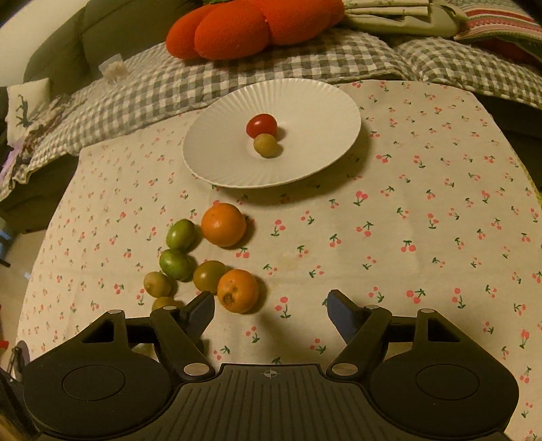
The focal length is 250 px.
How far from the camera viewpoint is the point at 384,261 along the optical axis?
0.650 feet

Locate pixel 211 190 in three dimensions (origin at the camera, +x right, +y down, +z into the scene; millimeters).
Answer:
(-70, -50, 282)

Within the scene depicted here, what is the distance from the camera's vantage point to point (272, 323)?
0.637 ft

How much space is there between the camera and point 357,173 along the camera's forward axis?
0.822ft

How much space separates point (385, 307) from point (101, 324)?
18.7cm

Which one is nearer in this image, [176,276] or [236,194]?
[176,276]

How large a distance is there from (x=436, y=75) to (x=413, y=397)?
451mm

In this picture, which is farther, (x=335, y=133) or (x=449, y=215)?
(x=335, y=133)

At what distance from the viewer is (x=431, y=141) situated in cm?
25.3

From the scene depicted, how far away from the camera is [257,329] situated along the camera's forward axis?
0.637 ft

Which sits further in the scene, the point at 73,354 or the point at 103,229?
the point at 103,229

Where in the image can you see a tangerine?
(237, 290)

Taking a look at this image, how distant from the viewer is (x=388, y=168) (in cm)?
24.6

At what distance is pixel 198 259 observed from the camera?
24.1 cm

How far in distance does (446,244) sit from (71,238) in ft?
1.616

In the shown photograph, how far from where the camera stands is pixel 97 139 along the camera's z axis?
42.6 cm

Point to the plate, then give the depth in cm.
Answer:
(305, 99), 29.9 cm

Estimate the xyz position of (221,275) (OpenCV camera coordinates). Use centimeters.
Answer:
(-4.3, 3.4, 20.9)

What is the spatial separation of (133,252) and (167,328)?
0.230m
